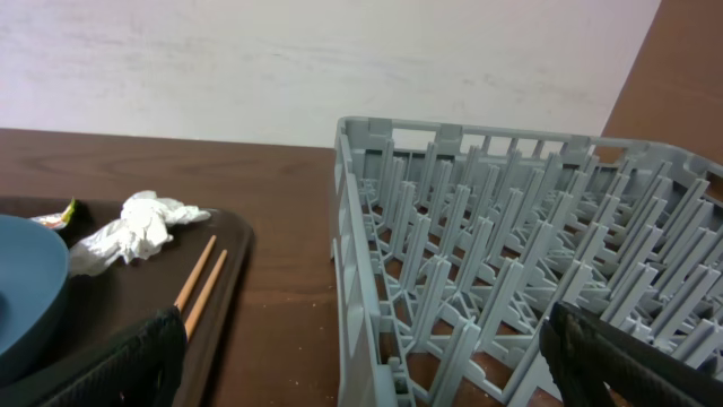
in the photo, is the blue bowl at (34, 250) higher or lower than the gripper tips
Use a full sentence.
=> The blue bowl at (34, 250) is higher in the photo.
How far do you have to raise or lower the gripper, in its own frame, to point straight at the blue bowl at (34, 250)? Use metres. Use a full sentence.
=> The up/down offset of the blue bowl at (34, 250) from the tool axis, in the gripper's frame, is 0.083 m down.
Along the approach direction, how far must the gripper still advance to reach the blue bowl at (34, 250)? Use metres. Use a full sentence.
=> Along the tool axis, the blue bowl at (34, 250) sits beyond the tool tip by 0.171 m.
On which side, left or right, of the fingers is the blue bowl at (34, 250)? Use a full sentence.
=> The side of the gripper that the blue bowl at (34, 250) is on is the left.
